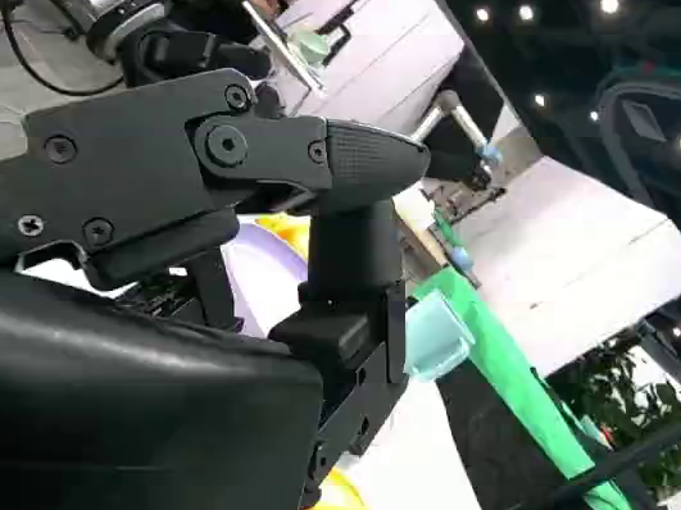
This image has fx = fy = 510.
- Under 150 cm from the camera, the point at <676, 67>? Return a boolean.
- false
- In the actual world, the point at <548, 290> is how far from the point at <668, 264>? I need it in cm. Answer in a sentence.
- Measured in 3D, the distance from the point at <548, 290> to the point at <668, 264> is 57.3 cm.
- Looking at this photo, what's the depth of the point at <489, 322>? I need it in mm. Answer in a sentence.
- From where the picture was taken, the point at <489, 322> is about 1142 mm away.
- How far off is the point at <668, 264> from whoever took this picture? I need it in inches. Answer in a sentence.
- From the viewpoint of this photo, the point at <668, 264> is 96.9 in away.
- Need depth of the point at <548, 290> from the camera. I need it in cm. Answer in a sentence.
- The distance from the camera to the point at <548, 290> is 254.9 cm.
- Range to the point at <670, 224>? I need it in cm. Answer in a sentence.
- The camera sees the point at <670, 224> at a depth of 238.9 cm.
